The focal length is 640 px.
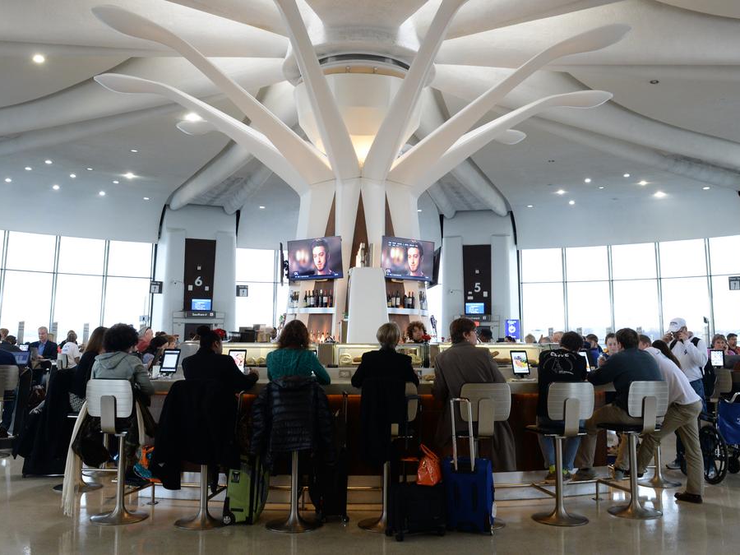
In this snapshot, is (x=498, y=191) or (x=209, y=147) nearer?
(x=209, y=147)

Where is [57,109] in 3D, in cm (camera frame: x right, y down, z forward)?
(-663, -357, 1360)

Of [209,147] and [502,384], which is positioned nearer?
[502,384]

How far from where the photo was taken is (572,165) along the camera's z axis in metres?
18.6

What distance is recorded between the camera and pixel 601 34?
360 inches

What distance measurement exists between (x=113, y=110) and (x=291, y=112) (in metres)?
4.32

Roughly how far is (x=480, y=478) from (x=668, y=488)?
2.51m

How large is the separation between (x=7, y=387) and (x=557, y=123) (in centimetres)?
1257

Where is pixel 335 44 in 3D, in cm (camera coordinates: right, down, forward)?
(-58, -396, 1088)

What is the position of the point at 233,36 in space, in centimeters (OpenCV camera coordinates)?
(-247, -435, 1155)

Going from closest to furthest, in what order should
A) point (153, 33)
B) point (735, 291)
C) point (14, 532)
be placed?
point (14, 532)
point (153, 33)
point (735, 291)

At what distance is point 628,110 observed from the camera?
14.7m

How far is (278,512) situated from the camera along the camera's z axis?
208 inches

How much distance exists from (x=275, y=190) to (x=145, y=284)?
662 cm

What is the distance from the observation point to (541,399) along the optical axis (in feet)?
17.4

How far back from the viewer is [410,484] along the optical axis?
462 centimetres

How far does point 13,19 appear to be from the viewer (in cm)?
985

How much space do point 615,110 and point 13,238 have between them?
18936 millimetres

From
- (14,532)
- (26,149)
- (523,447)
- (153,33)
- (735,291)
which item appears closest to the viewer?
(14,532)

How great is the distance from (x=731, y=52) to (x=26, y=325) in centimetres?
2160

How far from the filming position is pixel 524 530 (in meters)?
4.66

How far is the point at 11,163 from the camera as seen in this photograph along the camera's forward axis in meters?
18.1

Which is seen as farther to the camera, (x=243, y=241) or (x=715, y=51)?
(x=243, y=241)
